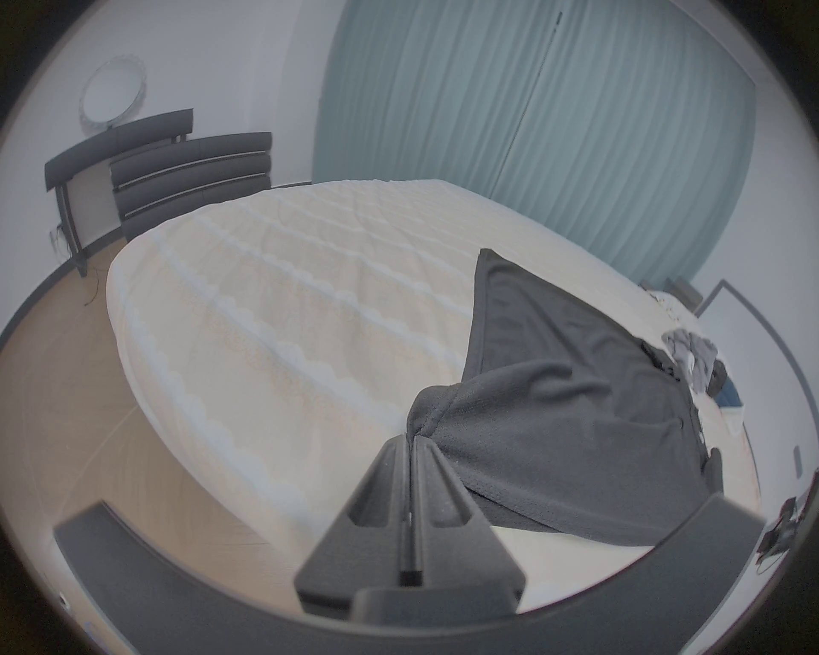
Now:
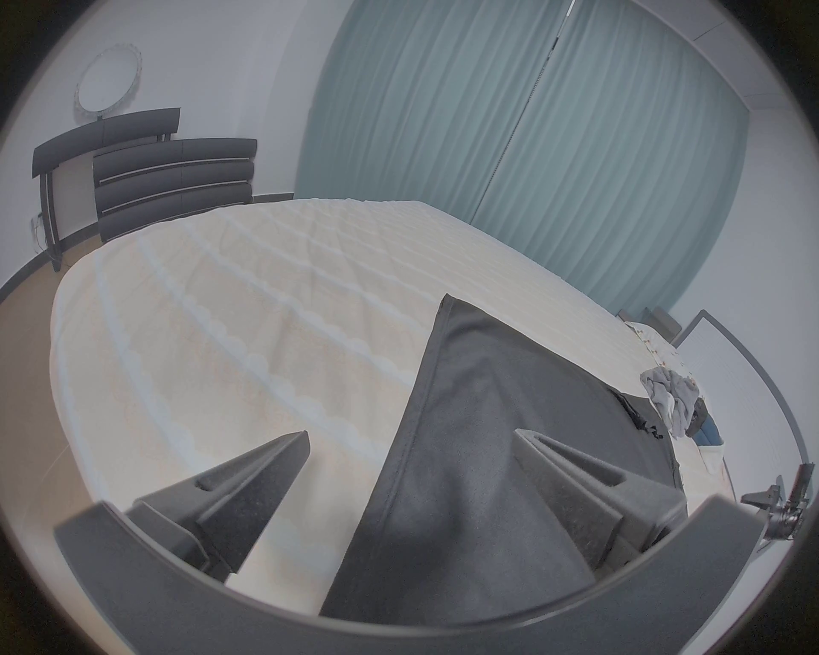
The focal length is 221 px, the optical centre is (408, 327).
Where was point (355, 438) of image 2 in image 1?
[436, 347]
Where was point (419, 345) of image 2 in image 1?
[469, 288]
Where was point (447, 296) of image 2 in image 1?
[484, 249]
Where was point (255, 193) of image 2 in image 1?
[274, 185]
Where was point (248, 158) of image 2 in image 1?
[264, 151]
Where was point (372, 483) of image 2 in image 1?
[454, 378]
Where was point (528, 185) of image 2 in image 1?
[544, 159]
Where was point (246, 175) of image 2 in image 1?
[264, 168]
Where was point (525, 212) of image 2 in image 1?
[543, 185]
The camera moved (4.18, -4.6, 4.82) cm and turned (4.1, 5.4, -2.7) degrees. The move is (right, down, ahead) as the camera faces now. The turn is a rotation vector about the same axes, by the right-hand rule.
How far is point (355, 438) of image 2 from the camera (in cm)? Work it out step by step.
In image 1: (436, 347)
Lens distortion: too large to triangulate
Depth by eye ~ 14.3 cm
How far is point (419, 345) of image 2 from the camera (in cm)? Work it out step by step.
In image 1: (469, 288)
Lens distortion: small
With the camera's turn undone = (469, 288) rotated by (-4.1, -5.4, 2.7) degrees = (448, 307)
Disparity in y = 307 - 345 = -38 px
Pixels from centre = 307 - 327 = -20 px
Depth = (focal length * move down - pixels from centre * move ahead) / disparity = (221 * (-4.6) - (-20) * 4.82) / (-38) = (-1016.6 - (-96.4)) / (-38) = -920.2 / (-38) = 24.2 cm
